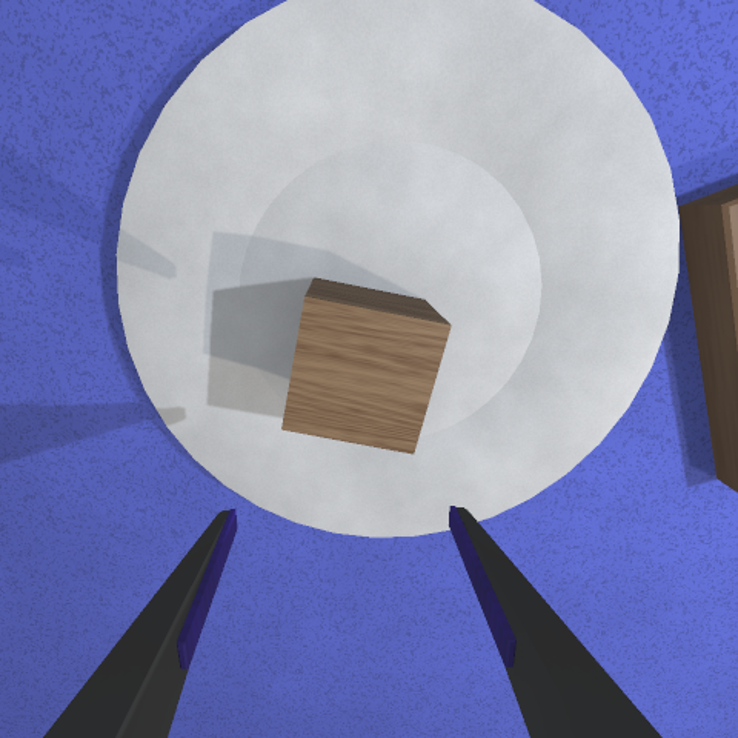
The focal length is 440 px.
| the plate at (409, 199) in-plane end effector correction (inches; use signs: + is right and up) | [1, 3] |
| the surface at (131, 489) side-to-side offset from the gripper axis (inches; use signs: + is right) | -4 |
| measured fingertip distance to the surface at (69, 620) (inches) | 10 |
| the plate ahead of fingertips along the approach axis (inches) | 4 |
